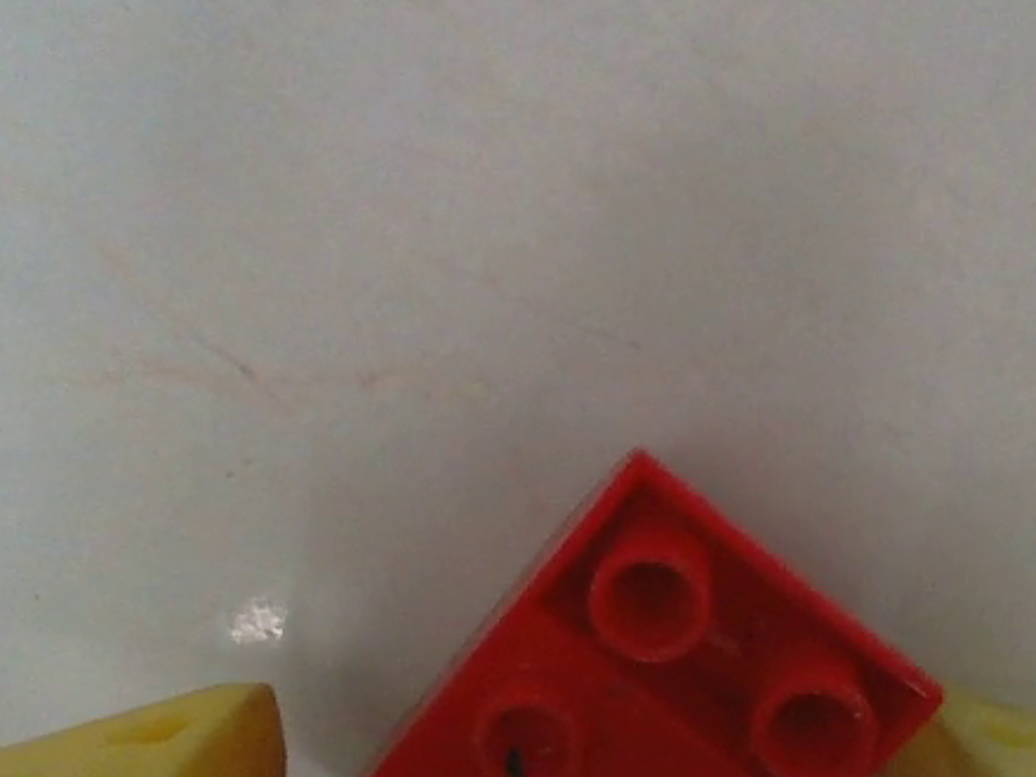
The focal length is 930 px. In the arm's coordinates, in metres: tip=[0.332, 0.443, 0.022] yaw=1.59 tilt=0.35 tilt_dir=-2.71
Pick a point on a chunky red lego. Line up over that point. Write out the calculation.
Chunky red lego: pixel (667, 707)
Spot straight below the gripper: (585, 733)
Error right in the picture ≈ 0.009 m
Error up in the picture ≈ 0.012 m
Picture right, in the arm's axes = (cos(yaw), sin(yaw)) = (cos(1.59), sin(1.59)) = (-0.019, 1.000)
Picture up, in the arm's axes = (-sin(yaw), cos(yaw)) = (-1.000, -0.019)
Move = error right · picture right + error up · picture up = 0.009 · (-0.019, 1.000) + 0.012 · (-1.000, -0.019) = (-0.012, 0.009) m
Goal = tip + move = (0.332, 0.443) + (-0.012, 0.009) = (0.320, 0.452) m
Length of the move = √((-0.012)² + 0.009²) = 0.015 m
Lined up to begin with (within 0.02 m)? 0.015 < 0.02, so yes
